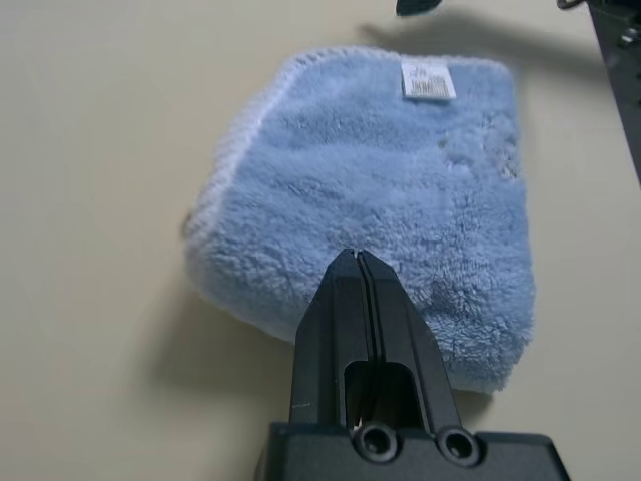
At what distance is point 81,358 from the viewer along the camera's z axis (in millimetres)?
139

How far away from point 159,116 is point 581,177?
23.2 centimetres

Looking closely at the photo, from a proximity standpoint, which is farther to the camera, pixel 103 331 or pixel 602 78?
pixel 602 78

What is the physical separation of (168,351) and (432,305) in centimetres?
9.7

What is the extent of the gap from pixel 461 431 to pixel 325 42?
258 millimetres

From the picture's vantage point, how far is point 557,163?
221mm

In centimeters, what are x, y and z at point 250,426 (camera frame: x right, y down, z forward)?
(-2.4, 6.3, 13.4)

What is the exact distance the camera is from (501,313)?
0.134m

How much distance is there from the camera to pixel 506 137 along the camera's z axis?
0.181 m

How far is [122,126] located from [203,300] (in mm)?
109

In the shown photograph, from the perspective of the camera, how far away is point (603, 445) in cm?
13.9

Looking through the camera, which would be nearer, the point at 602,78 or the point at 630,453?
the point at 630,453

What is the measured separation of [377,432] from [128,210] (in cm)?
15.2

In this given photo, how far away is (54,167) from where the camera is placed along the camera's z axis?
0.182 m

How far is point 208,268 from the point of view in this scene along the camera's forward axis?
0.438 ft

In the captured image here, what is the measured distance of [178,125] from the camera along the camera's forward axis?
20.5cm

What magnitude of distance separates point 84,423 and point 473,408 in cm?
13.5

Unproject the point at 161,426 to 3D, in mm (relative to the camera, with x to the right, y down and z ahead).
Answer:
(-54, 62, 132)

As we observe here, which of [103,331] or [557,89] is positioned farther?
[557,89]

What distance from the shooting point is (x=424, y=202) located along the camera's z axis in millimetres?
155

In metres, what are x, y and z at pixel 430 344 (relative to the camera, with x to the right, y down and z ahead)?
(0.023, 0.021, 0.083)
